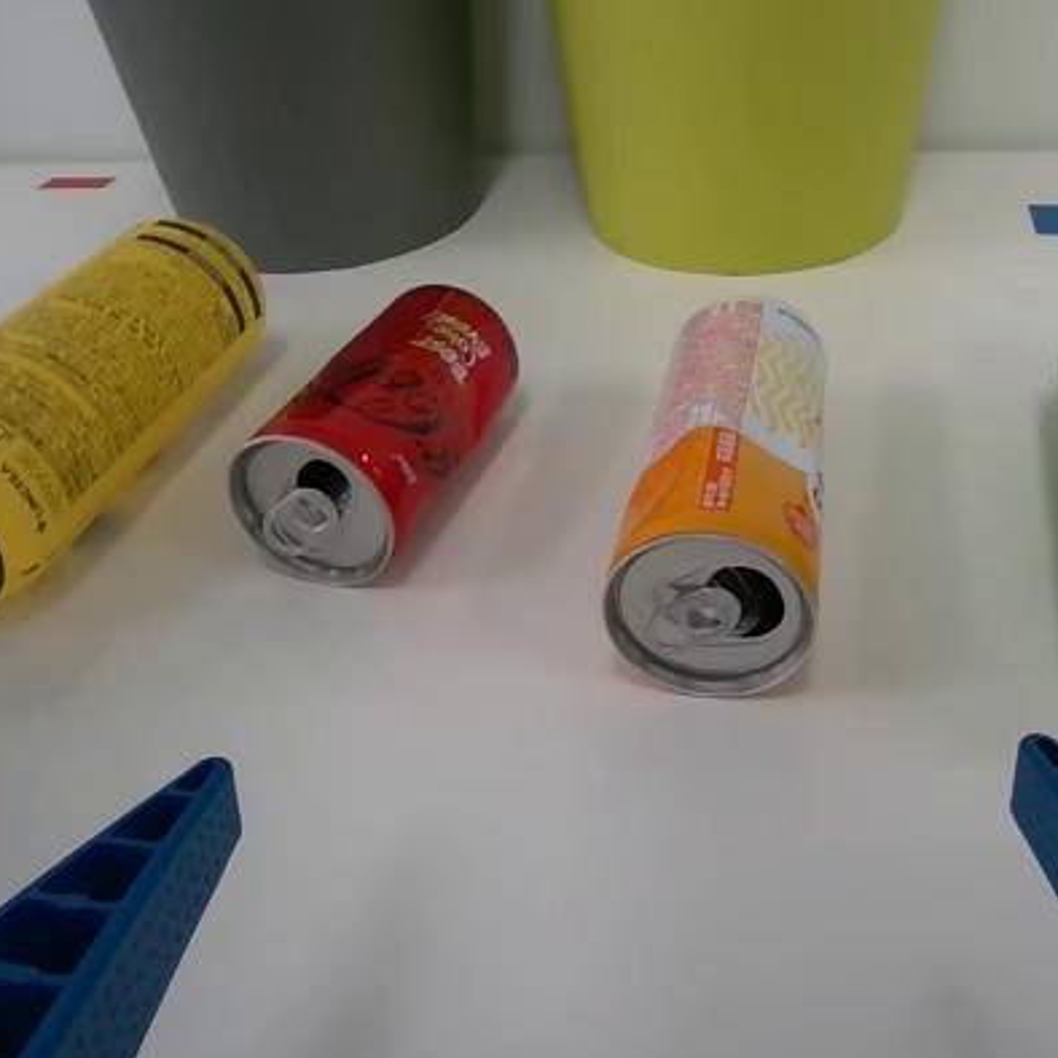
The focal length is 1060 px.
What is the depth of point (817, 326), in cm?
43.3
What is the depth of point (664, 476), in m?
0.272
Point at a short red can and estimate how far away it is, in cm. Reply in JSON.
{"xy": [385, 428], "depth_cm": 30.5}
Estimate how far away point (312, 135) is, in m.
0.464
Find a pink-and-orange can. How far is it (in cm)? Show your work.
Location: (731, 490)
Edges: (637, 483), (820, 511)
Apparent size = √((820 − 637)² + (511 − 483)²) = 185 px
Real size ≈ 4.8 cm
Distance from the camera = focal length × real size / apparent size = 1060 × 4.8 / 185 = 27.5 cm
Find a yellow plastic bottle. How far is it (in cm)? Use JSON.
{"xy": [92, 382], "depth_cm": 32.8}
